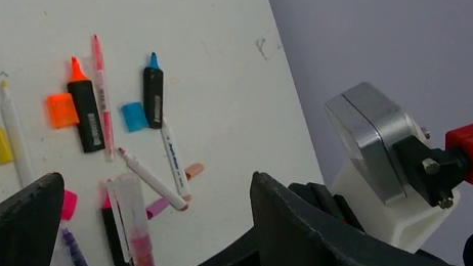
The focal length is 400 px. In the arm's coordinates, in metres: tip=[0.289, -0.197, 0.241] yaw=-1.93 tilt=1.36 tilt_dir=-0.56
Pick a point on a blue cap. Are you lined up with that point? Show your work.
Blue cap: pixel (133, 114)
Where the gripper would land, going straight down: (115, 192)
Error right in the picture ≈ 0.147 m
Error up in the picture ≈ 0.150 m
Picture right, in the arm's axes = (cos(yaw), sin(yaw)) = (cos(-1.93), sin(-1.93)) = (-0.352, -0.936)
Picture up, in the arm's axes = (-sin(yaw), cos(yaw)) = (0.936, -0.352)
Move = error right × picture right + error up × picture up = 0.147 × (-0.352, -0.936) + 0.150 × (0.936, -0.352) = (0.089, -0.190) m
New position = tip + move = (0.289, -0.197) + (0.089, -0.190) = (0.378, -0.387) m
Length of the move = √(0.089² + (-0.190)²) = 0.210 m
Lined up (within 0.02 m)? 0.210 ≥ 0.02, so no
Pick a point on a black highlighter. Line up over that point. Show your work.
Black highlighter: pixel (79, 86)
Where the gripper would land, going straight down: (115, 192)
Error right in the picture ≈ 0.073 m, ignoring height (the point only appears left of the landing spot because of the viewpoint)
Error up in the picture ≈ 0.155 m
Picture right, in the arm's axes = (cos(yaw), sin(yaw)) = (cos(-1.93), sin(-1.93)) = (-0.352, -0.936)
Picture up, in the arm's axes = (-sin(yaw), cos(yaw)) = (0.936, -0.352)
Move = error right × picture right + error up × picture up = 0.073 × (-0.352, -0.936) + 0.155 × (0.936, -0.352) = (0.119, -0.123) m
New position = tip + move = (0.289, -0.197) + (0.119, -0.123) = (0.408, -0.320) m
Length of the move = √(0.119² + (-0.123)²) = 0.171 m
Lined up already (within 0.02 m)? 0.171 ≥ 0.02, so no
